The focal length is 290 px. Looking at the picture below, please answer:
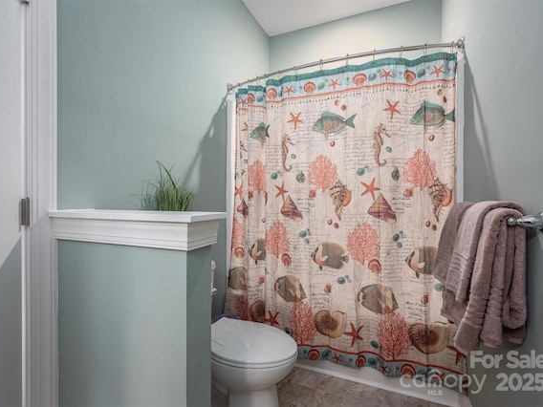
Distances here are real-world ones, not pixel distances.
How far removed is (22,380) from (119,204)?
0.70 meters

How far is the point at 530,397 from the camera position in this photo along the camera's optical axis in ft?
2.91

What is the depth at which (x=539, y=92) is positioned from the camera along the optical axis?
0.84 meters

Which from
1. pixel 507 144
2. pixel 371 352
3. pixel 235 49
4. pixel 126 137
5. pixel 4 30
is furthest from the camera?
pixel 235 49

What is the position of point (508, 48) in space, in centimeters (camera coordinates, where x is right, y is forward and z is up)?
(85, 106, 56)

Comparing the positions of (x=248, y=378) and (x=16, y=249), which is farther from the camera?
(x=248, y=378)

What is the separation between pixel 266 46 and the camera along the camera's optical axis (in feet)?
9.14

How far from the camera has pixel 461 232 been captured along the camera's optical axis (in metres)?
1.12

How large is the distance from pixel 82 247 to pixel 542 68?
150 centimetres

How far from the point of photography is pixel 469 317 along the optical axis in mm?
926

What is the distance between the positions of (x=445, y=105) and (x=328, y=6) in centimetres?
144

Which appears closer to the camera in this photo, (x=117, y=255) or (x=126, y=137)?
(x=117, y=255)

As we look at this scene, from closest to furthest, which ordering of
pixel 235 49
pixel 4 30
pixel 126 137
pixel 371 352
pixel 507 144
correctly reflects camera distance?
pixel 4 30, pixel 507 144, pixel 126 137, pixel 371 352, pixel 235 49

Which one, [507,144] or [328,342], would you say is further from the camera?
[328,342]

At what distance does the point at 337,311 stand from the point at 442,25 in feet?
7.48

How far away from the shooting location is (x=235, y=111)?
6.86 ft

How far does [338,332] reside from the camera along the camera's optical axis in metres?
1.82

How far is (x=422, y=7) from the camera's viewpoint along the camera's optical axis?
2324 mm

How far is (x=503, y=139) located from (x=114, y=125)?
160cm

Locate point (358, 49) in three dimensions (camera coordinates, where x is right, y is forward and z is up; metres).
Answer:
(0.76, 2.52, 1.35)

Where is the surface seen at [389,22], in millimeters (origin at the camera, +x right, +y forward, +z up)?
(984, 2427, 1515)

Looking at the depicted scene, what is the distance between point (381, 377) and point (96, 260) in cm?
176

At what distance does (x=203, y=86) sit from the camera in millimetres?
1869
